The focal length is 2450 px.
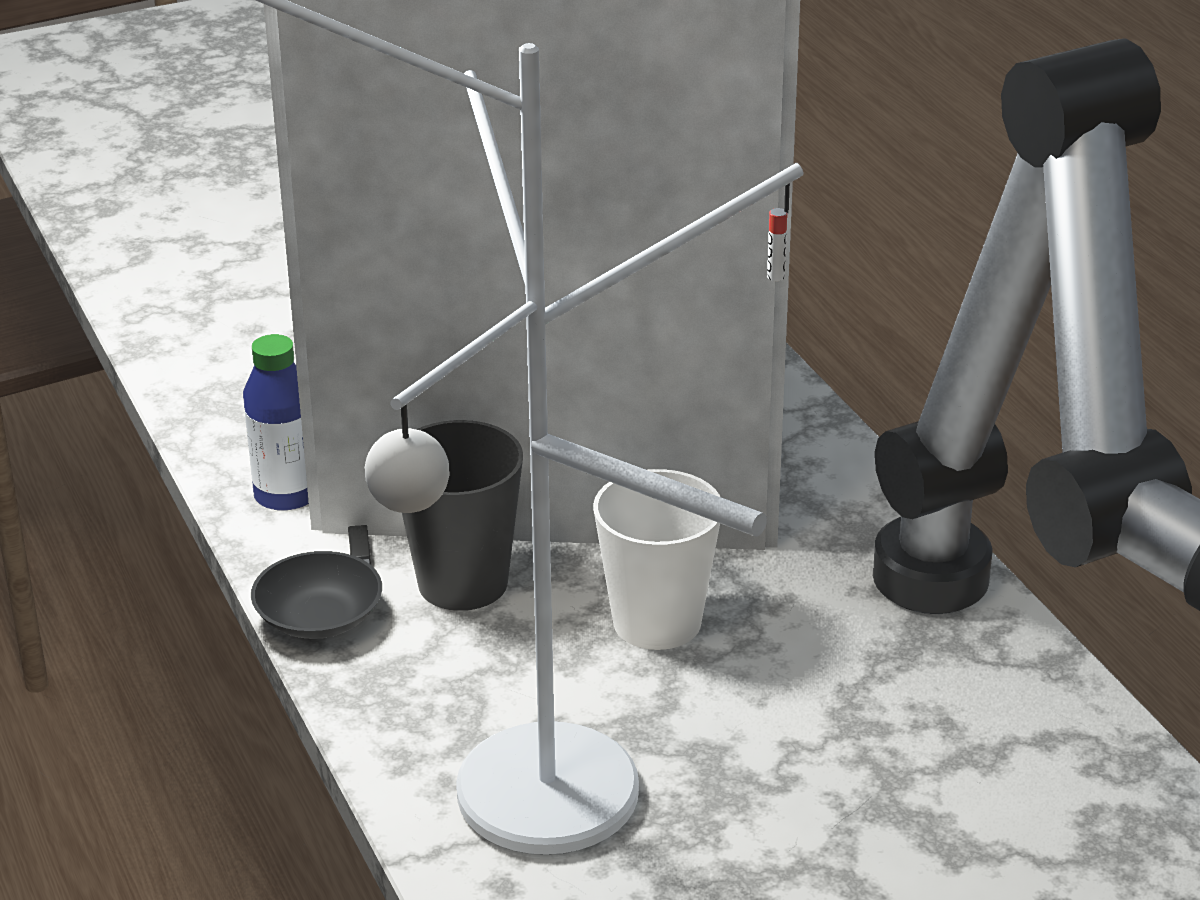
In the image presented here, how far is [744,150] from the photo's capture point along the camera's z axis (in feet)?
5.243

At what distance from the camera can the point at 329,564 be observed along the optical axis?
1738mm

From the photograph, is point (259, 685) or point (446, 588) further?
point (259, 685)

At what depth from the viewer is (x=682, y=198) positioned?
1.621 metres

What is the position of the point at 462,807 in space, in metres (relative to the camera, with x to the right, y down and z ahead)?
(-0.086, 0.225, 1.538)

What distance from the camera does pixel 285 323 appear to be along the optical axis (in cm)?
204.6

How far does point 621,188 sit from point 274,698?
153.1cm

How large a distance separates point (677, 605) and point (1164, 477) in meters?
0.410

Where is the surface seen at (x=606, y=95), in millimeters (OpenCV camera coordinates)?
(4, -229, 1583)

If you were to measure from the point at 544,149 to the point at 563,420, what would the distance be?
0.700ft

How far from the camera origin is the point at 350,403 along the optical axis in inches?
68.21

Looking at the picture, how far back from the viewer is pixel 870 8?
4.703 metres

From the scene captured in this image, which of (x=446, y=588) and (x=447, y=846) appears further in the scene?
(x=446, y=588)

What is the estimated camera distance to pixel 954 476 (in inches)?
65.23

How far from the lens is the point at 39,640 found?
2.993 meters

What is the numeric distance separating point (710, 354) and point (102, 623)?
1.644 meters
